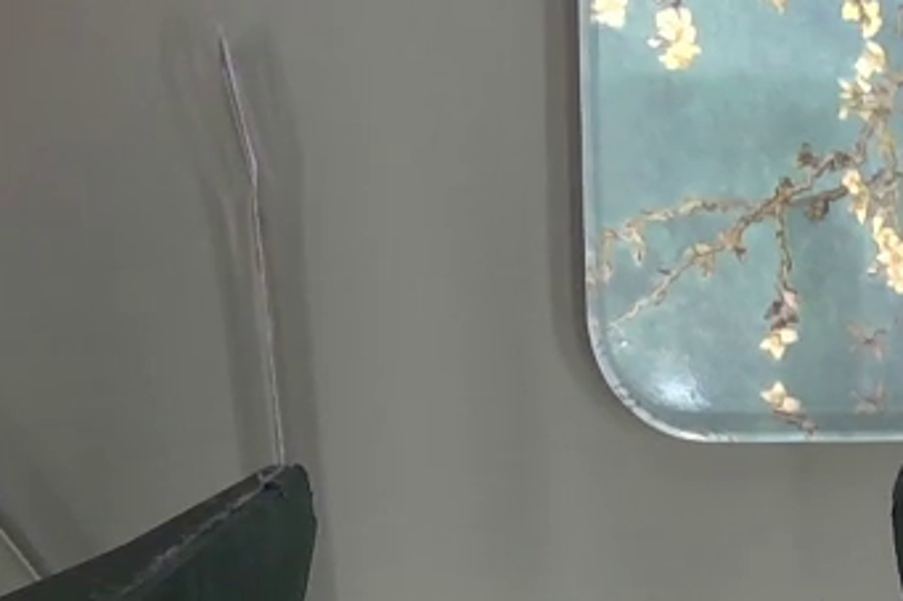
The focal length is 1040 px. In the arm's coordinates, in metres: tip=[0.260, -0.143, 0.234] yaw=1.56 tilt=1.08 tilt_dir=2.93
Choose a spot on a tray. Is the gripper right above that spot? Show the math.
Tray: at (901, 250)
Spot straight below the gripper: (384, 515)
Error right in the image ≈ 0.207 m
Error up in the image ≈ 0.109 m
Image right, in the arm's axes = (cos(yaw), sin(yaw)) = (cos(1.56), sin(1.56)) = (0.011, 1.000)
Image up, in the arm's axes = (-sin(yaw), cos(yaw)) = (-1.000, 0.011)
Move = error right * image right + error up * image up = 0.207 * (0.011, 1.000) + 0.109 * (-1.000, 0.011) = (-0.107, 0.208) m
Target = tip + move = (0.260, -0.143) + (-0.107, 0.208) = (0.153, 0.065) m
Distance to move = sqrt((-0.107)^2 + 0.208^2) = 0.234 m
Lined up (within 0.02 m)? 0.234 >= 0.02, so no
